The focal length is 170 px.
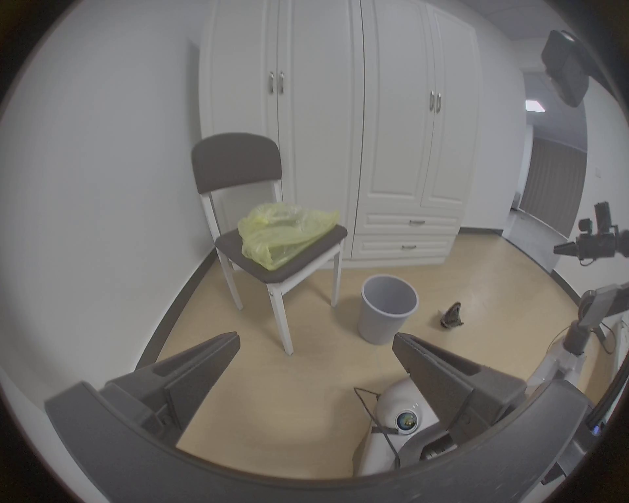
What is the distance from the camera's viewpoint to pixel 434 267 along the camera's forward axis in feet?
3.652

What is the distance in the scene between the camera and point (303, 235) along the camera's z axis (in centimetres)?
47.9

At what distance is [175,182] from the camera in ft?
2.431

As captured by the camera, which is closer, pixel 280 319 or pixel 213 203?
pixel 280 319

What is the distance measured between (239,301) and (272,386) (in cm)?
44.0

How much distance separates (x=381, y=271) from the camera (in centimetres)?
110.4

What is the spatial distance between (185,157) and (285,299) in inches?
41.14

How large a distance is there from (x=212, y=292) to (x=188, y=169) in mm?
780

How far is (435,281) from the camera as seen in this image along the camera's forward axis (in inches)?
38.62

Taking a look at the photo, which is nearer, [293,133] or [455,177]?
[293,133]

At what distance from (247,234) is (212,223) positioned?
25.4 cm

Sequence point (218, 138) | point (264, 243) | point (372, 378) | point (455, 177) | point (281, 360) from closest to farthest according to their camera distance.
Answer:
point (264, 243), point (218, 138), point (372, 378), point (281, 360), point (455, 177)

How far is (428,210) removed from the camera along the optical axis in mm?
906

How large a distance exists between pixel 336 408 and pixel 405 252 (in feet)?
3.226

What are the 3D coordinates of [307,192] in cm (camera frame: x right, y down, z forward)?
(-3.6, -30.6, 84.7)

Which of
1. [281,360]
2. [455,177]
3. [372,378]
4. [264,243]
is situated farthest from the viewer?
[455,177]

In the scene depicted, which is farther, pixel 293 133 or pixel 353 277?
pixel 353 277

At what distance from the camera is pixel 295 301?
89.1cm

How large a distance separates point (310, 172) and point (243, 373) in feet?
3.085

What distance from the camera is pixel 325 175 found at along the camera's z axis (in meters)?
0.801

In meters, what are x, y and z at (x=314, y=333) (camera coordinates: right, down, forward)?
(0.001, 0.368, 0.720)

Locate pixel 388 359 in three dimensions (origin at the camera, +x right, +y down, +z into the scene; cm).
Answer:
(30.7, 44.2, 59.6)

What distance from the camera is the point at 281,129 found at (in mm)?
673
